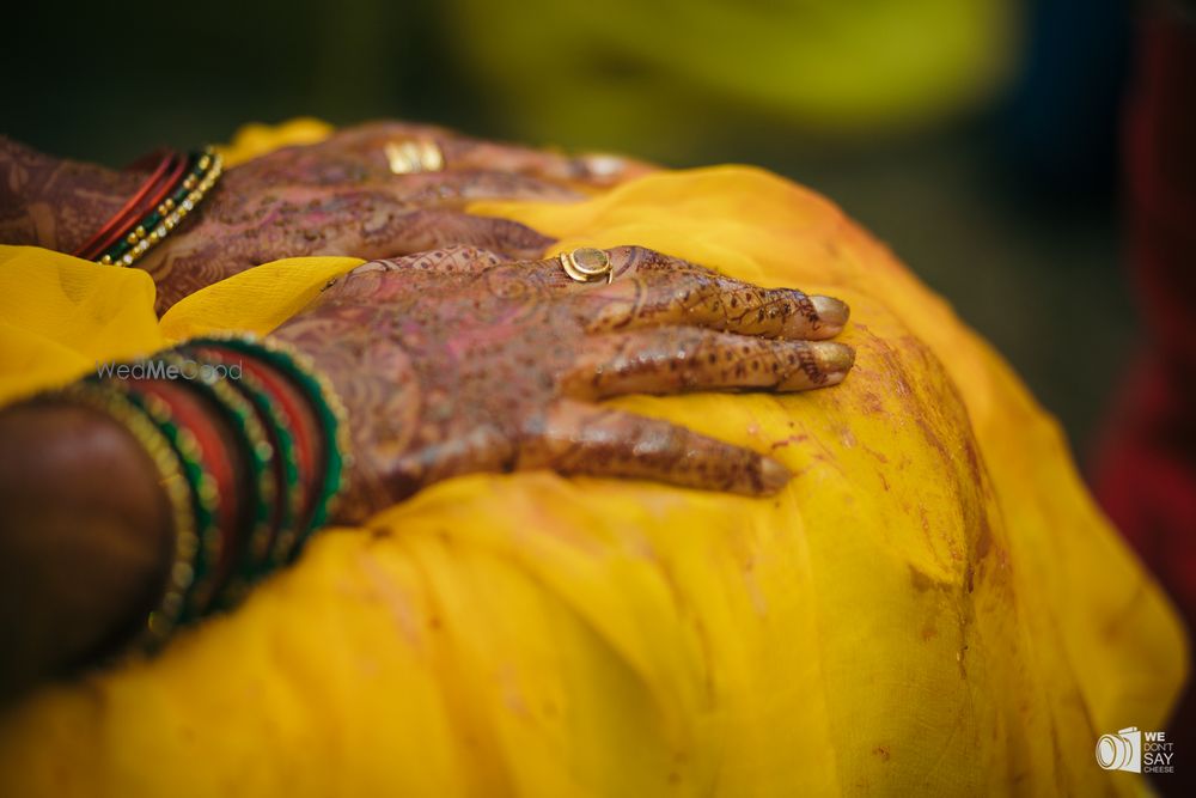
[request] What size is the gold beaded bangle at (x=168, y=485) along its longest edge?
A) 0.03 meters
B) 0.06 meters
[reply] B) 0.06 meters
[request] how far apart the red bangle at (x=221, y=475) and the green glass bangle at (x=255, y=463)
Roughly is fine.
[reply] 0.01 meters
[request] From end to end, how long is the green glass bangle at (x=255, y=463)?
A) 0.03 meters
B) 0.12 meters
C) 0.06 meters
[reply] C) 0.06 meters
